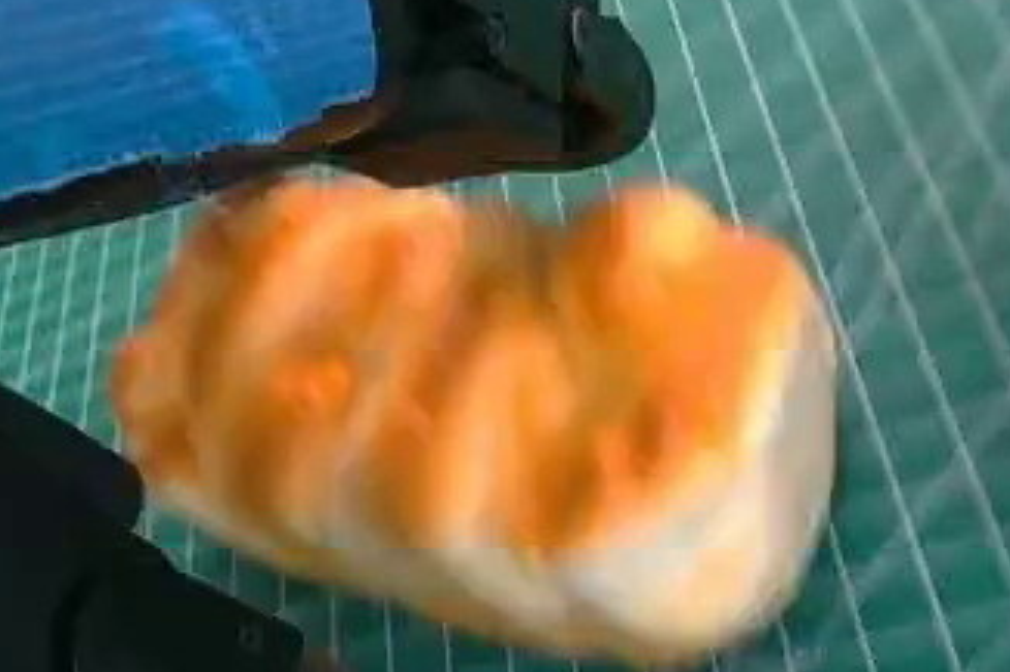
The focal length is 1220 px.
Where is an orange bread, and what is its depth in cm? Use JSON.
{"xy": [549, 435], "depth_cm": 14.4}
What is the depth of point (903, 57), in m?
0.205
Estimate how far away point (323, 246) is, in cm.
17.0
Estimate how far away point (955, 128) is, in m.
0.192
